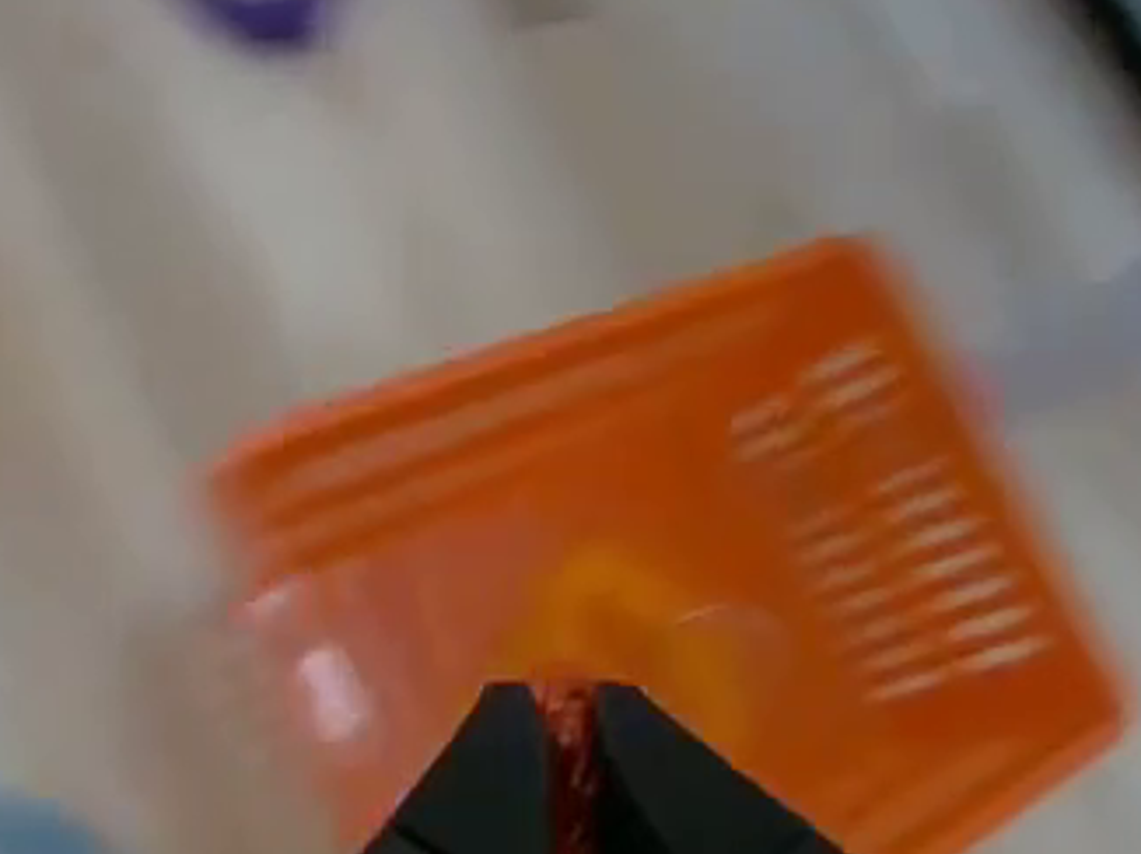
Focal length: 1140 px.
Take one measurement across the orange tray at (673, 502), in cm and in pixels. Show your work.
Physical size ~ 15.2 cm
Opposite edges: (301, 750), (1018, 511)
Size in pixels = sqrt((1018 - 301)**2 + (750 - 511)**2) = 756 px
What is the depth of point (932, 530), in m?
0.244
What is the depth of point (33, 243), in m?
0.236
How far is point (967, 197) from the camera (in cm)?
34.2
